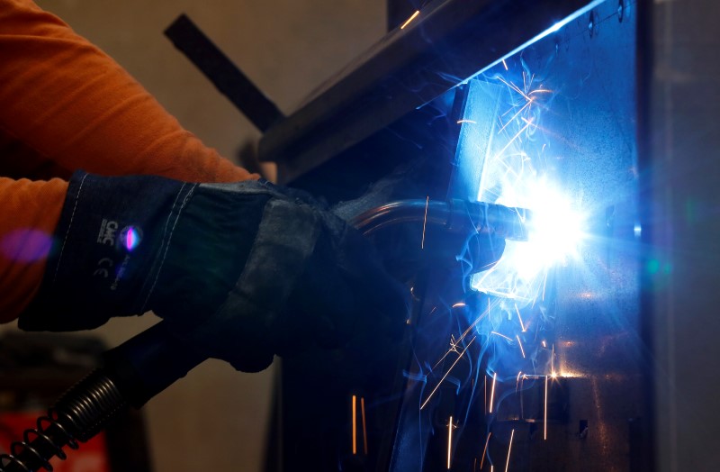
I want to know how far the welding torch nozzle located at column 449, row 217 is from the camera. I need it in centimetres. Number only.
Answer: 78.6
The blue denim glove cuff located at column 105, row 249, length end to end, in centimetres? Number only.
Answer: 13.7
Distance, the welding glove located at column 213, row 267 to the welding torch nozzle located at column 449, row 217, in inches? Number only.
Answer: 7.2
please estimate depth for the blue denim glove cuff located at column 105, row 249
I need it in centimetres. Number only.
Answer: 74.4
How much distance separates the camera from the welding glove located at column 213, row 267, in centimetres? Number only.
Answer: 74.7
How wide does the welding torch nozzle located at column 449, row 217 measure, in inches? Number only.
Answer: 0.9
